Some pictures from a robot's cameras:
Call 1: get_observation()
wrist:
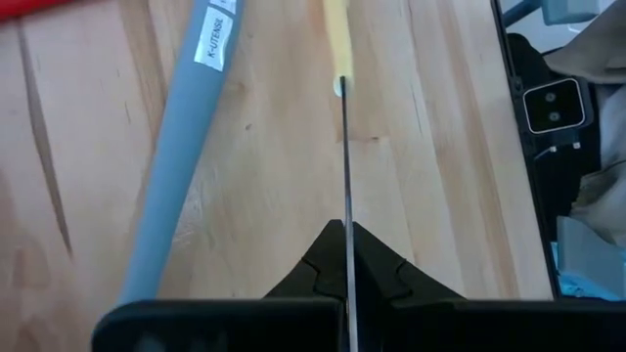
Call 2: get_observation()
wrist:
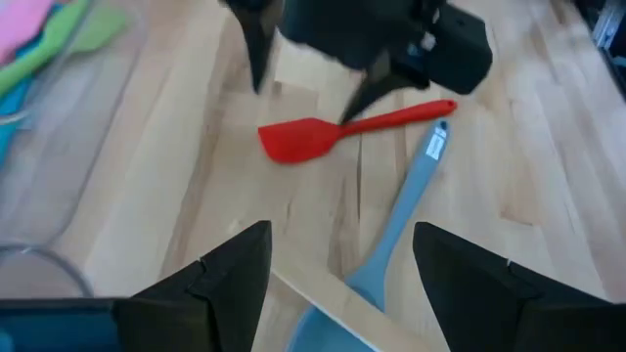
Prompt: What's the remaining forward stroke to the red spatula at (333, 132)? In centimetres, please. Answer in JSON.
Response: {"estimate_cm": 17.8}

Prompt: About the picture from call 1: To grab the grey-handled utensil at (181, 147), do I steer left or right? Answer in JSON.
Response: {"estimate": "left"}

